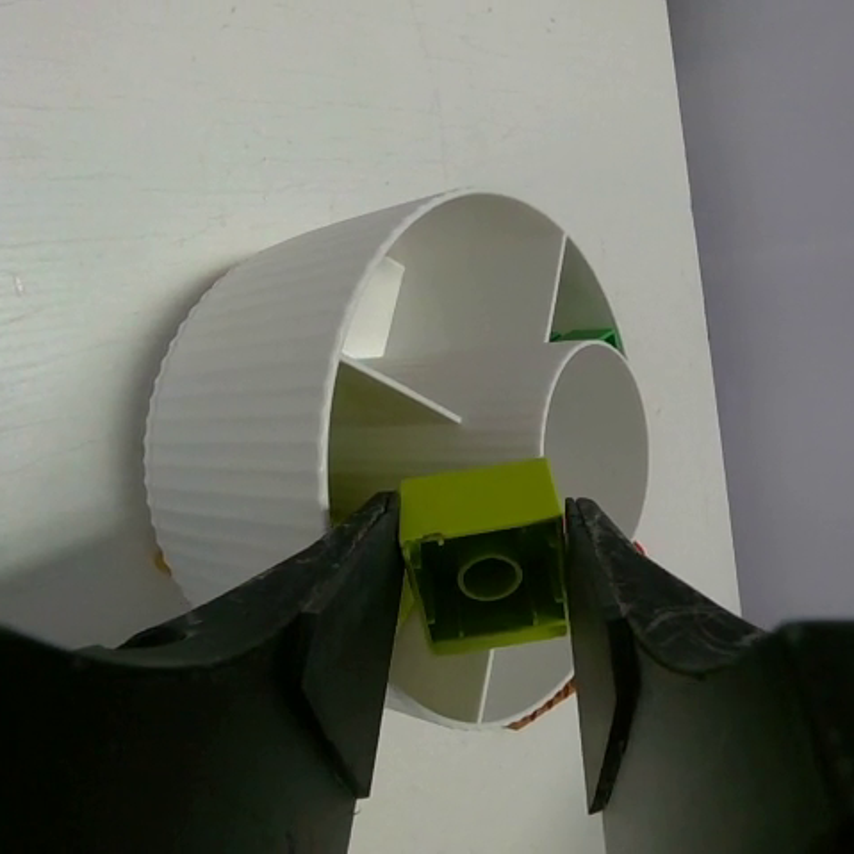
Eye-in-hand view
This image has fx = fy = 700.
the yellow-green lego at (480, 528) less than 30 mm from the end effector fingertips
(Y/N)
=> Y.
